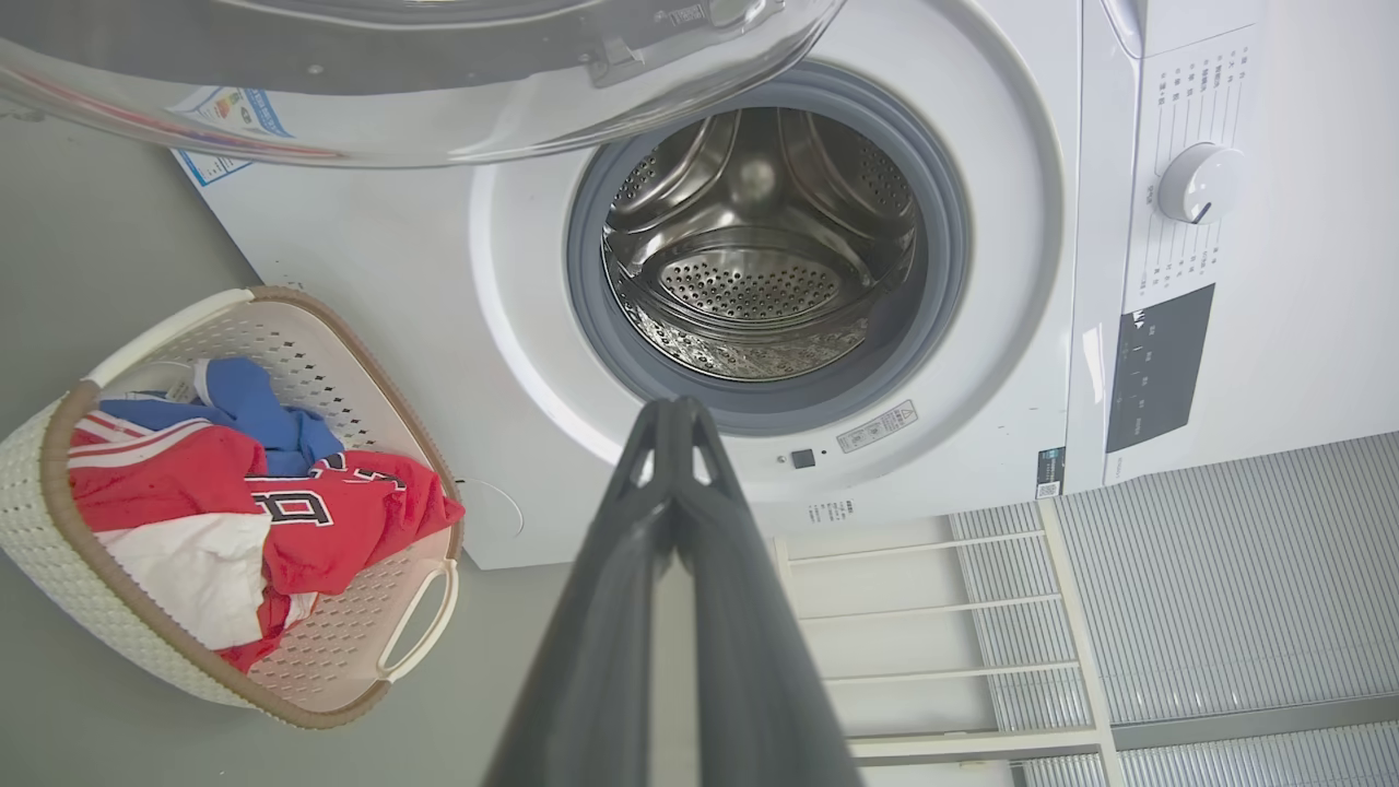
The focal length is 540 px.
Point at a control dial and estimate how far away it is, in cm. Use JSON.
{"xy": [1202, 181], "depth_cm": 37.7}
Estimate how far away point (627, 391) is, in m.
0.55
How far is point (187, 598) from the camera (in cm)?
33.8
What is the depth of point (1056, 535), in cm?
157.1
